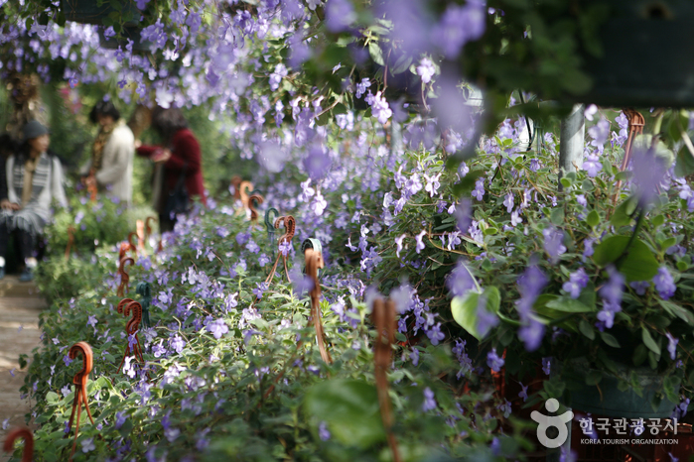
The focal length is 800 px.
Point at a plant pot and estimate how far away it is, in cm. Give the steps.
Location: (620, 398)
Edges: (572, 391), (676, 404)
Size in pixels = √((676 - 572)² + (404 - 391)²) = 105 px
True size ≈ 26.2 cm
Distance = focal length · true size / size in pixels = 800 · 26.2 / 105 = 199.6 cm
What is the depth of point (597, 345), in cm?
194.3
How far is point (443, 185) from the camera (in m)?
2.504
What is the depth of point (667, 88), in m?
1.561
